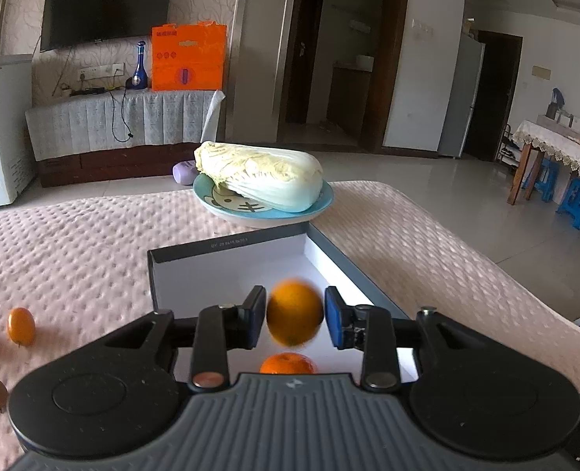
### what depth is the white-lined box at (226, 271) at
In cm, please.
28.8 centimeters

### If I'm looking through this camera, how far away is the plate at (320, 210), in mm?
374 millimeters

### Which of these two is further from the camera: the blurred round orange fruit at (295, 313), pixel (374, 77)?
Pixel (374, 77)

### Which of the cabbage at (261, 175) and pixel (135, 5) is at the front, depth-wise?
The cabbage at (261, 175)

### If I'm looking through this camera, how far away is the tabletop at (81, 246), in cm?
29.7 centimeters

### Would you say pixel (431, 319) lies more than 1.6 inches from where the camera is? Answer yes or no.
Yes

